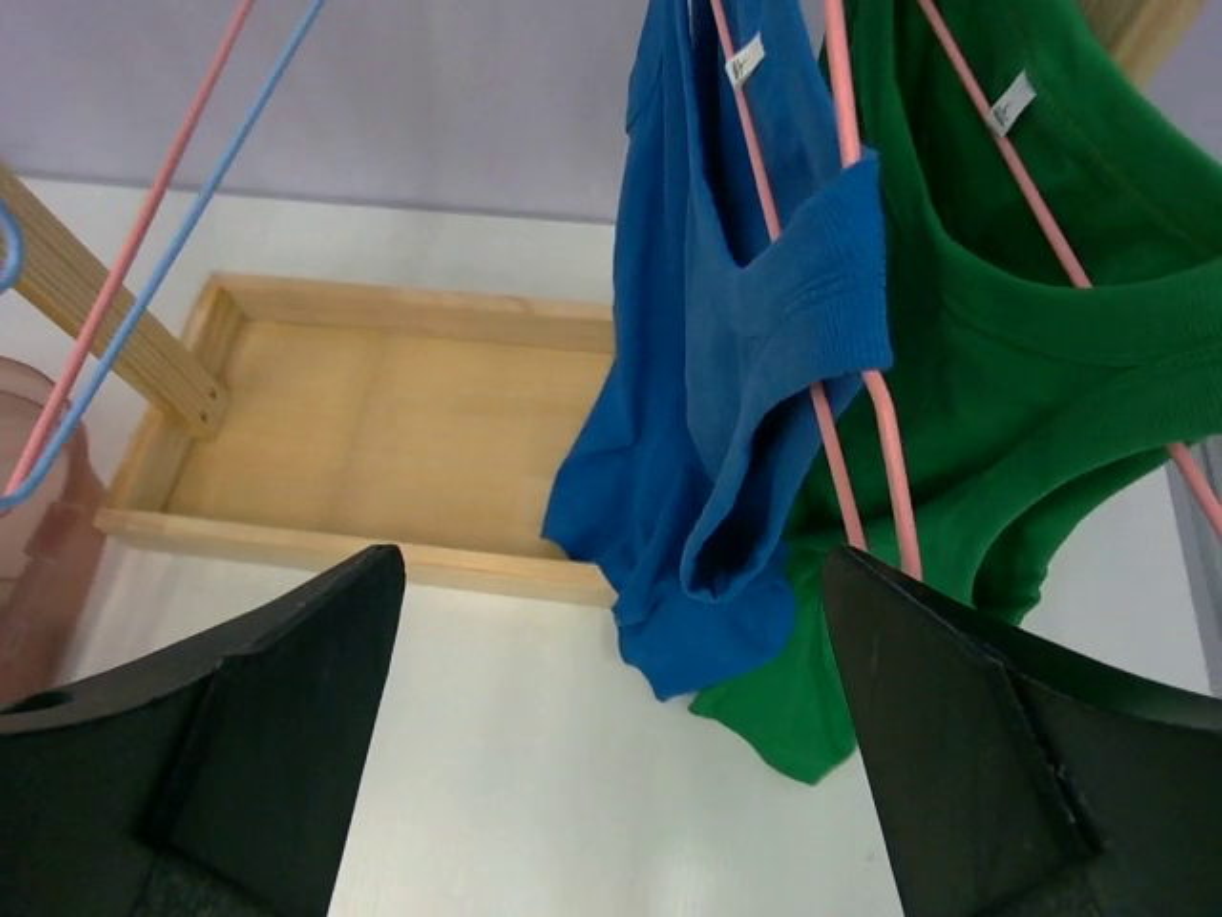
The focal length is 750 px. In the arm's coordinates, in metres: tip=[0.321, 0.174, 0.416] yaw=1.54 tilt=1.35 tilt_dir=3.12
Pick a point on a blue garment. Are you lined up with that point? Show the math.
Blue garment: at (680, 476)
Where the gripper would land if lowered straight down: (638, 770)
Gap right in the picture ~ 0.034 m
Gap up in the picture ~ 0.192 m
Picture right, in the arm's axes = (cos(yaw), sin(yaw)) = (cos(1.54), sin(1.54)) = (0.031, 1.000)
Picture up, in the arm's axes = (-sin(yaw), cos(yaw)) = (-1.000, 0.031)
Move = gap right * picture right + gap up * picture up = 0.034 * (0.031, 1.000) + 0.192 * (-1.000, 0.031) = (-0.191, 0.040) m
Goal = tip + move = (0.321, 0.174) + (-0.191, 0.040) = (0.130, 0.214) m
Distance to move = sqrt((-0.191)**2 + 0.040**2) = 0.195 m
Lined up (within 0.02 m)? 0.195 >= 0.02, so no
